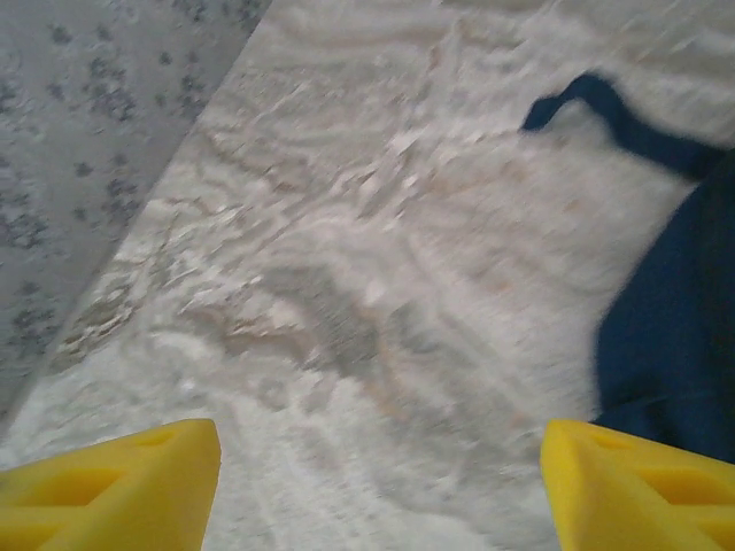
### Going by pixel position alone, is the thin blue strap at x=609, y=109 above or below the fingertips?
above

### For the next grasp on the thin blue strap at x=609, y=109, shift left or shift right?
right

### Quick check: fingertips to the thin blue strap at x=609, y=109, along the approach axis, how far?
220 millimetres

